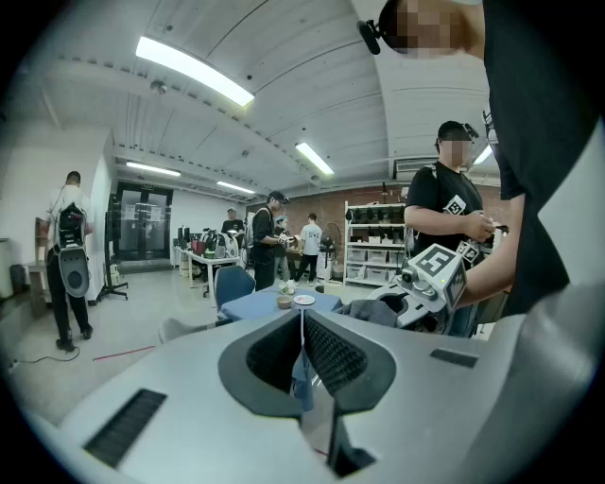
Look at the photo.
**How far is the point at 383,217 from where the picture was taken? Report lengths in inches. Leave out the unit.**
115.7

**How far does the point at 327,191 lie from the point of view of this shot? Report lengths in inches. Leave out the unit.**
168.8

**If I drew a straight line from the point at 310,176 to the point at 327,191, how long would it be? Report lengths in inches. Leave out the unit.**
32.3

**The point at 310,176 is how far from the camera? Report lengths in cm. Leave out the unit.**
373.6

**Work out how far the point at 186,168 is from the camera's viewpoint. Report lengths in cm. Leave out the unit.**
279.2

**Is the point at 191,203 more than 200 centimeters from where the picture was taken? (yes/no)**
Yes.

